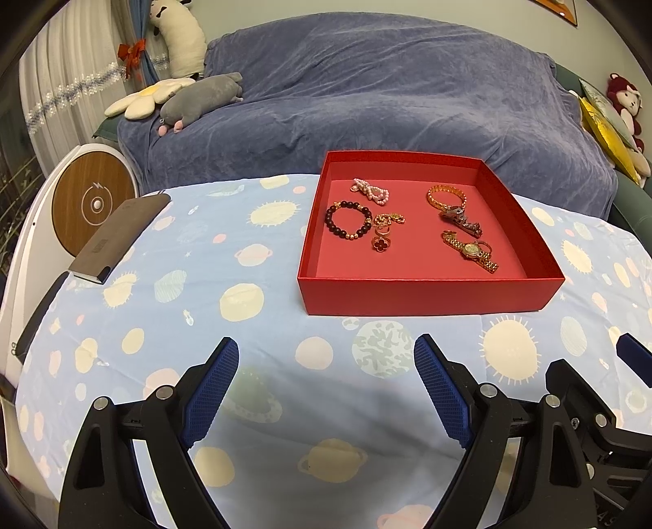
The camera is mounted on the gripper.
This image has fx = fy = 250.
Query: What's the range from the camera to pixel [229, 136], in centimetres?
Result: Roughly 74.3cm from the viewpoint.
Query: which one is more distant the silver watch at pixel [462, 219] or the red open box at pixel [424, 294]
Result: It would be the silver watch.
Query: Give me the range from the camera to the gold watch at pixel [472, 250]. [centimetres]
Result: 23.8cm or so.
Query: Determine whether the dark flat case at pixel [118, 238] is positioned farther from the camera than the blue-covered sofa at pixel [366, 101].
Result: No.
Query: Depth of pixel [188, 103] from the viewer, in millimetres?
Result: Maybe 769mm.
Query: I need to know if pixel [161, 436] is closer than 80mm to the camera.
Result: Yes.
